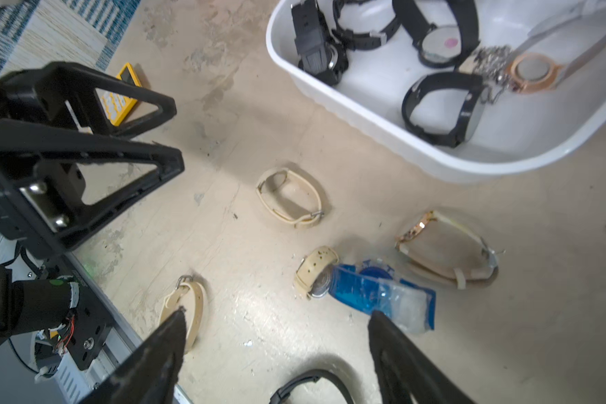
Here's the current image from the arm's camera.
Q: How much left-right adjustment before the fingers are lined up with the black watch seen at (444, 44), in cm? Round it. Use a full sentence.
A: The left/right displacement of the black watch seen at (444, 44) relative to the tool tip is 16 centimetres right.
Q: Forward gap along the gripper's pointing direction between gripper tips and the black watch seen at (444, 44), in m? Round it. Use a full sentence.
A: The fingertips would come level with the black watch seen at (444, 44) after a forward move of 0.20 metres.
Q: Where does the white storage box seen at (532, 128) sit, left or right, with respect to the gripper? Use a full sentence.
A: To center on the white storage box seen at (532, 128), the arm must translate right.
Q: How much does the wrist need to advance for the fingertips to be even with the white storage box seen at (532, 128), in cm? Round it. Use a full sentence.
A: The forward offset of the white storage box seen at (532, 128) from the gripper's fingertips along the gripper's axis is 12 centimetres.
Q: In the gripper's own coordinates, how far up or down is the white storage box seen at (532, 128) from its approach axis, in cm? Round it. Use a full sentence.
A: In the gripper frame, the vertical correction needed to align with the white storage box seen at (532, 128) is 5 centimetres up.
